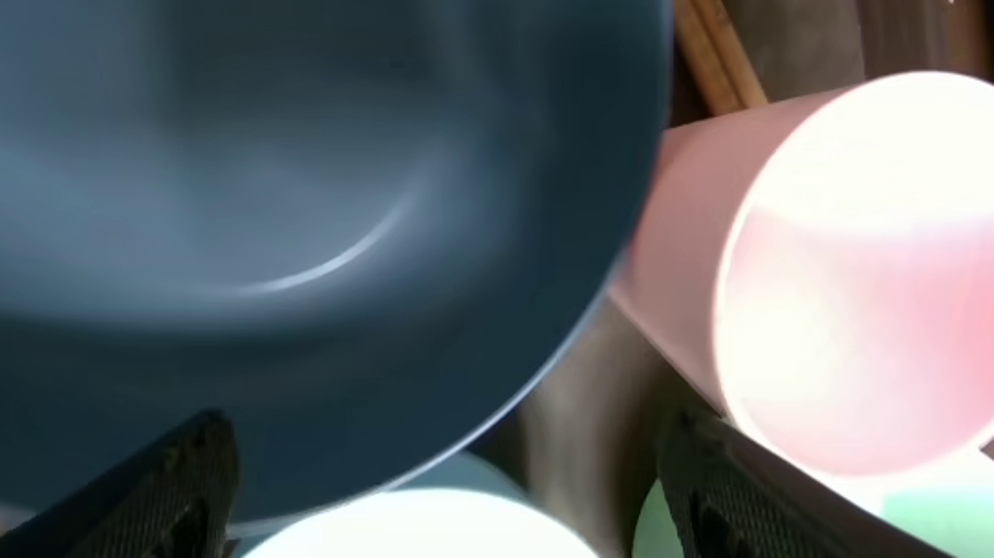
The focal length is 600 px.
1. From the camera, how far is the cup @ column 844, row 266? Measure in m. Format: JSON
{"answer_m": 0.14}
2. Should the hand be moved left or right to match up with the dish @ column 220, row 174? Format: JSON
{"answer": "left"}
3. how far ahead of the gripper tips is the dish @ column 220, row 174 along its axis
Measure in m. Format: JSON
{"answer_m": 0.08}
